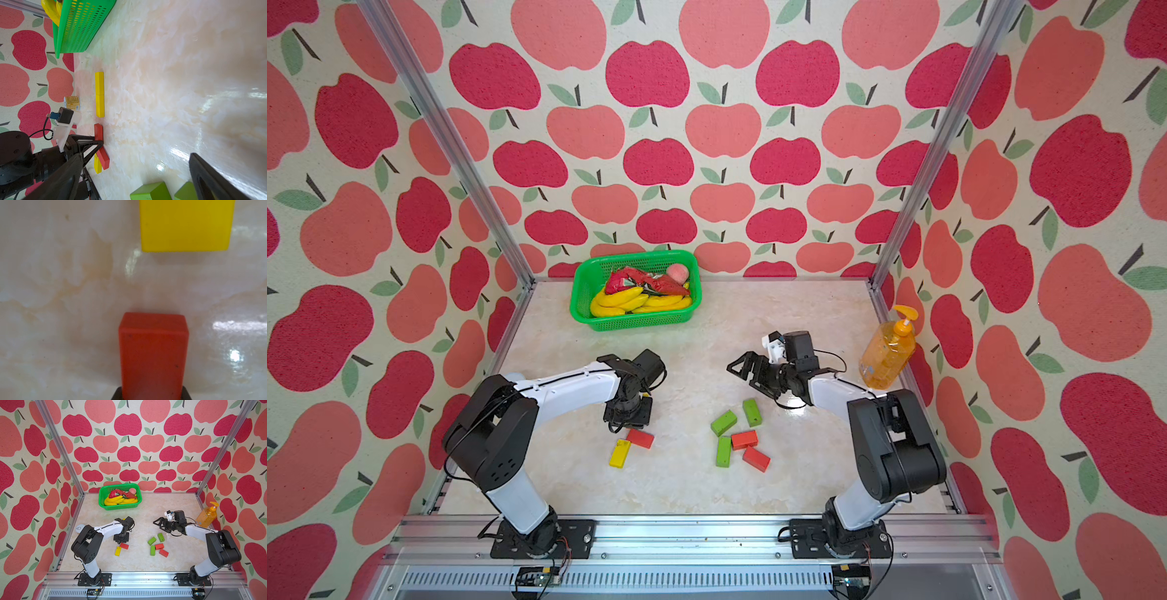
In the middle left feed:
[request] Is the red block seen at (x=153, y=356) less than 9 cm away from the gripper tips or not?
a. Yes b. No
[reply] a
